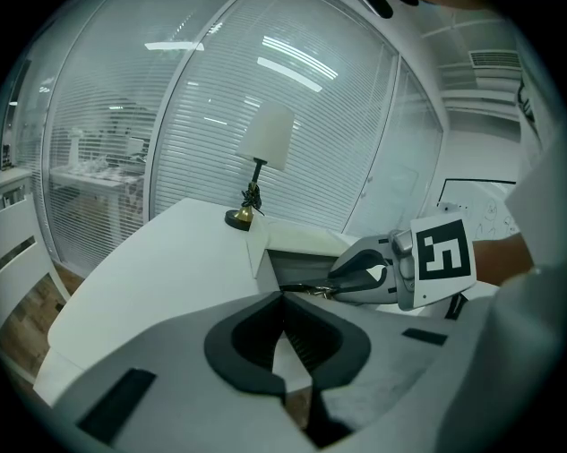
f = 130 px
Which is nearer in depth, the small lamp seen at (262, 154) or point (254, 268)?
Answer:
Point (254, 268).
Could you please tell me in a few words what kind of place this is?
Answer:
An office with glass partitions and blinds
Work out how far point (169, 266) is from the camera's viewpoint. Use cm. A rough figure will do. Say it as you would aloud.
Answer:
Eighteen centimetres.
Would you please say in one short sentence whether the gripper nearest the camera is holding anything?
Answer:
The nearest gripper doesn't appear to be holding anything.
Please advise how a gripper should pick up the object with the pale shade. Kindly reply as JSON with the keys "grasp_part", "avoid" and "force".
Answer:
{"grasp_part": "the slim upright stem", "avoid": "squeezing the shade", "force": "gentle but firm"}
